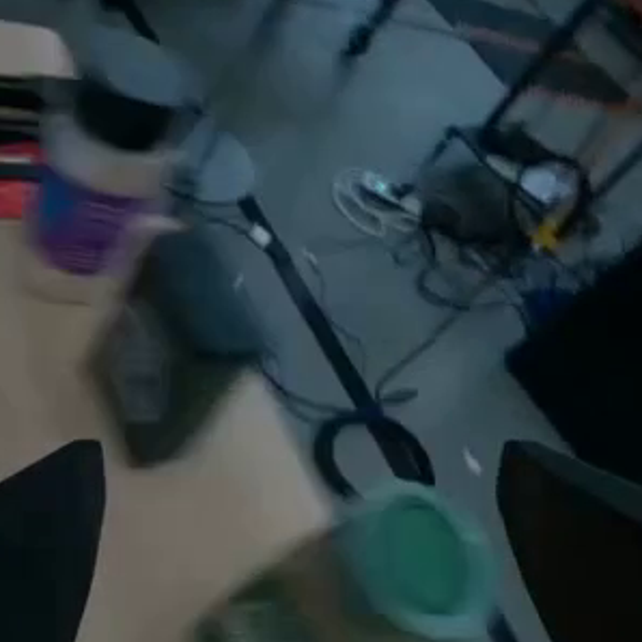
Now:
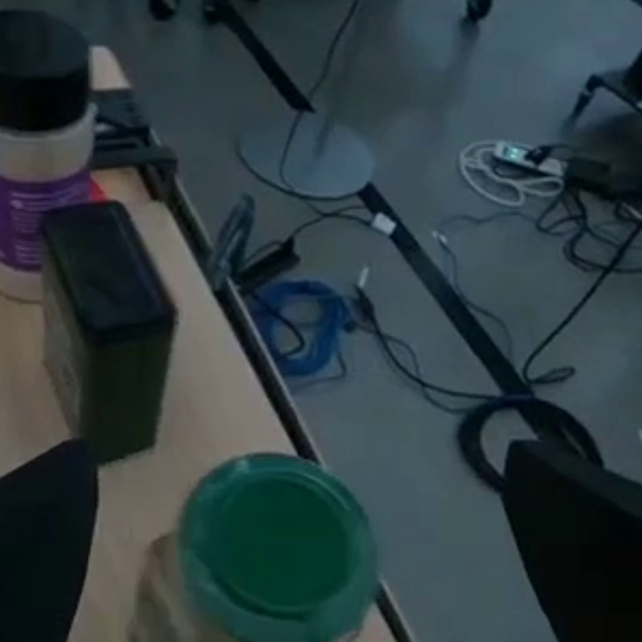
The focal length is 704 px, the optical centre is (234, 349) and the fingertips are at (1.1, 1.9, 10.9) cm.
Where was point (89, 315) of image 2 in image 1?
[206, 338]
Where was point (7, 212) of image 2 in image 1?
[74, 218]
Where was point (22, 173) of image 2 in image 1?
[103, 185]
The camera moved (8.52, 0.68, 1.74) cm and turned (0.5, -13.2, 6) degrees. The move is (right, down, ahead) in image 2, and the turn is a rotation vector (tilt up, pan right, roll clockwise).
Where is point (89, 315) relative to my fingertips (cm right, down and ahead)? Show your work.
Match in image 1: (206, 338)
Lens distortion: small
Corrected for the turn = (206, 338) rotated by (-0.5, 13.2, -6) degrees = (369, 338)
Disparity in x = 369 - 89 = 280 px
Pixels from centre = 369 - 234 = 135 px
Depth = (focal length * move right - pixels from centre * move ahead) / disparity = (704 * 8.52 - 135 * 1.74) / 280 = (5998.08 - 234.9) / 280 = 5763.18 / 280 = 20.6 cm
Right of the camera = (x - centre x) * depth / focal length = (89 - 234) * 20.6 / 704 = -4.2 cm
Down from the camera = (y - centre y) * depth / focal length = (315 - 349) * 20.6 / 704 = -1.0 cm
Offset = (right, down, depth) - fingertips = (-4.2, -1.0, 20.6) - (1.1, 1.9, 10.9) = (-5.3, -2.9, 9.7) cm
Between the fingers? no
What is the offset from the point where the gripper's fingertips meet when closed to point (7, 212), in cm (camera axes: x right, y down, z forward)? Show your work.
Match in image 1: (74, 218)
Lens distortion: small
Corrected for the turn = (74, 218) rotated by (-0.5, 13.2, -6) degrees = (227, 236)
Disparity in x = 227 - 7 = 220 px
Pixels from centre = 227 - 234 = -7 px
Depth = (focal length * move right - pixels from centre * move ahead) / disparity = (704 * 8.52 - (-7) * 1.74) / 220 = (5998.08 - (-12.18)) / 220 = 6010.26 / 220 = 27.3 cm
Right of the camera = (x - centre x) * depth / focal length = (7 - 234) * 27.3 / 704 = -8.8 cm
Down from the camera = (y - centre y) * depth / focal length = (212 - 349) * 27.3 / 704 = -5.3 cm
Offset = (right, down, depth) - fingertips = (-8.8, -5.3, 27.3) - (1.1, 1.9, 10.9) = (-9.9, -7.2, 16.4) cm
Between the fingers? no
